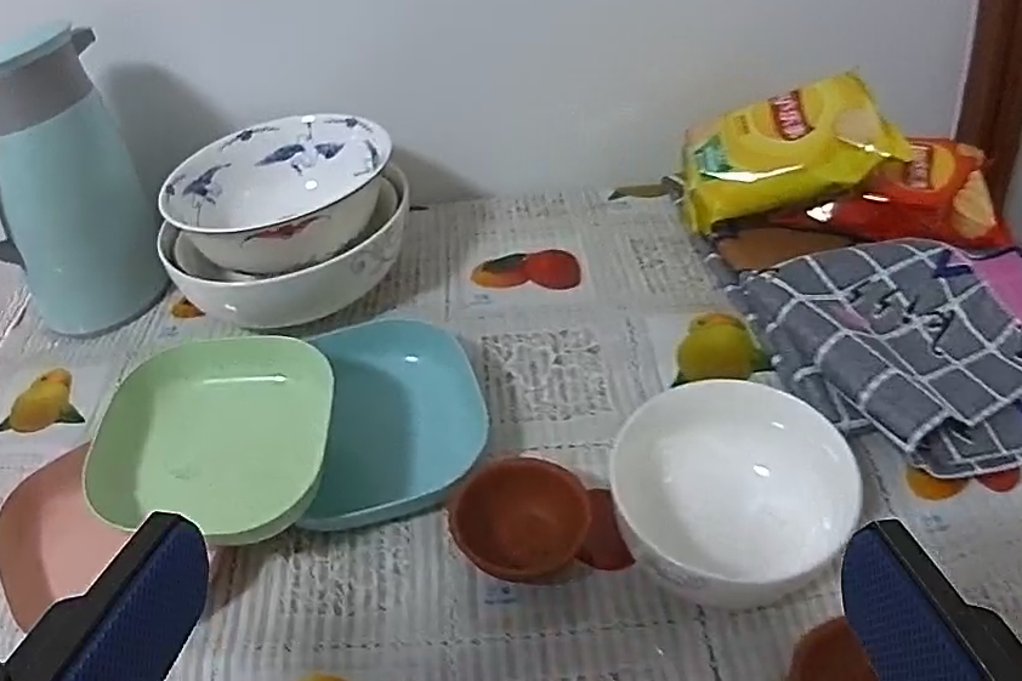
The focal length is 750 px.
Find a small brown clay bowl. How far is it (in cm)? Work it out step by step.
Location: (521, 518)
Opposite edges: (461, 488), (579, 548)
Span in the image = sqrt((579 - 461)^2 + (548 - 488)^2) = 132 px
True span: about 6.8 cm
Distance from the camera = focal length * true span / span in the image = 750 * 6.8 / 132 = 38.6 cm
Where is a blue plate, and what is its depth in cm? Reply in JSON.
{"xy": [406, 420], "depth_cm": 44.6}
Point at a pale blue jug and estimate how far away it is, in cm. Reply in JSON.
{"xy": [69, 196], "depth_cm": 47.9}
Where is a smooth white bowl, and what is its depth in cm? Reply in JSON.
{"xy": [737, 491], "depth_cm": 38.6}
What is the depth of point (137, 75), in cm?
56.5
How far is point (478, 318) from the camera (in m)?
0.526
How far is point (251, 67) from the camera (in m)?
0.580
